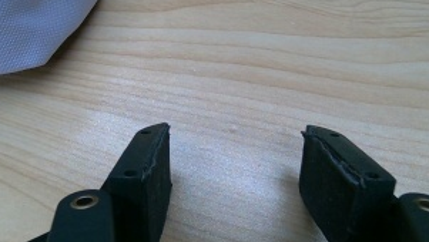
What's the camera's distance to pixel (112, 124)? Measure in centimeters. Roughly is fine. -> 12 cm.
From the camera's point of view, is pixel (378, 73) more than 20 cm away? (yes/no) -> No.
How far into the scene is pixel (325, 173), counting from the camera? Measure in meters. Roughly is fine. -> 0.08 m.
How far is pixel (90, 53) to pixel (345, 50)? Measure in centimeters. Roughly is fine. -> 12 cm.
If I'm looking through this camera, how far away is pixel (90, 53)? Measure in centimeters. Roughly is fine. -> 14 cm.
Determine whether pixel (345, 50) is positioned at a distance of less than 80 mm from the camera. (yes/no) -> No.
